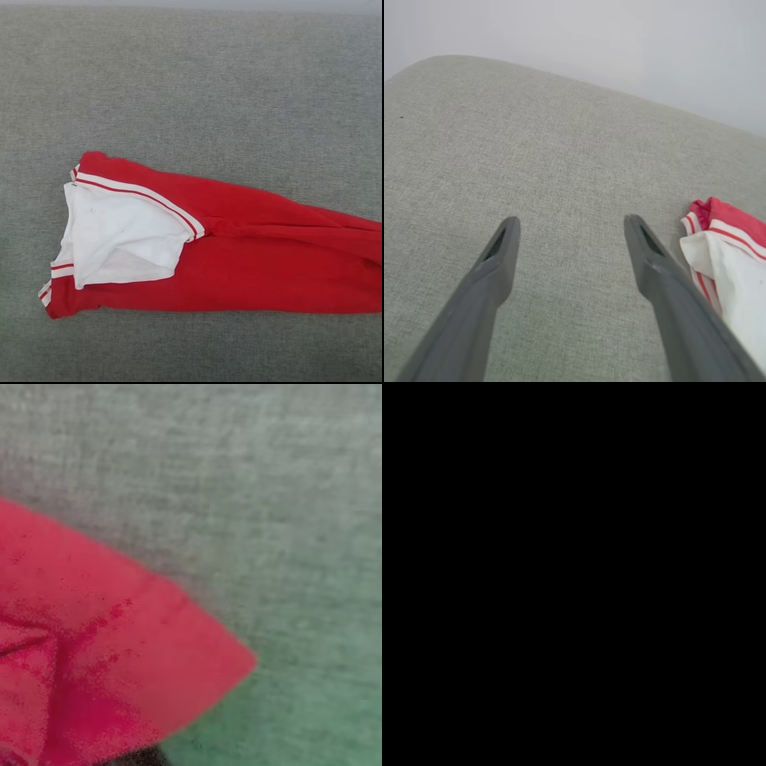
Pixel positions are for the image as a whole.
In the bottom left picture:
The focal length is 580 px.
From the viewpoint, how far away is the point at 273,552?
86 mm

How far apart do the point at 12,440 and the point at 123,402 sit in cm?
1.7

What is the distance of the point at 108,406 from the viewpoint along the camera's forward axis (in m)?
0.084

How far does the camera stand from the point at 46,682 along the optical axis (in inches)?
3.26

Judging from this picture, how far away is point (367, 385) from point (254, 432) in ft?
0.045

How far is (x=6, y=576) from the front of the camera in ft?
0.272

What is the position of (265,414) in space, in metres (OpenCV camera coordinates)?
(0.009, -0.021, 0.085)

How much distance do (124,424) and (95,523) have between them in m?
0.014

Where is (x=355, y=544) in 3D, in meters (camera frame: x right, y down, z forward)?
(0.020, -0.004, 0.087)

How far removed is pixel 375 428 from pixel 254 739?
1.72 inches

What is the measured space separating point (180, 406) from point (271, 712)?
4.4 cm

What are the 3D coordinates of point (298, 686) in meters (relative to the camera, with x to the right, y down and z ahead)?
(0.014, 0.015, 0.089)

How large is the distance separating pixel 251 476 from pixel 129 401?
1.9cm

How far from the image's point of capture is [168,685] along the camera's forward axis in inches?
3.37

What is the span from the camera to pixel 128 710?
0.086 m

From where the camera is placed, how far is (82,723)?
0.085 meters

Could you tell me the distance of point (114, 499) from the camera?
85 millimetres

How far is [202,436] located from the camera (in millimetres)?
85
